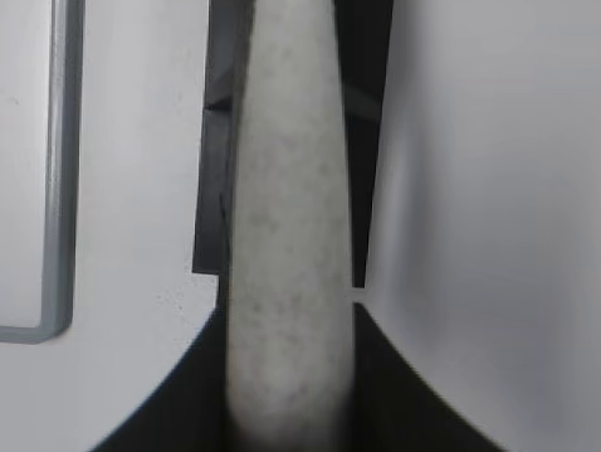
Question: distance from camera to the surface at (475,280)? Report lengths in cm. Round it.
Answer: Approximately 28 centimetres

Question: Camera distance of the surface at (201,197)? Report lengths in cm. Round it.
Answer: Approximately 28 centimetres

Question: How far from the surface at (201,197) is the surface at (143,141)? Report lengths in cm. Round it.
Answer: Approximately 4 centimetres

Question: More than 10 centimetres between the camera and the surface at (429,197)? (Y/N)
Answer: Y

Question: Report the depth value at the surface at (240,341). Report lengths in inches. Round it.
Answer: Approximately 3 inches

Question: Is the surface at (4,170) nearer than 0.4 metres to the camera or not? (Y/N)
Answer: Y

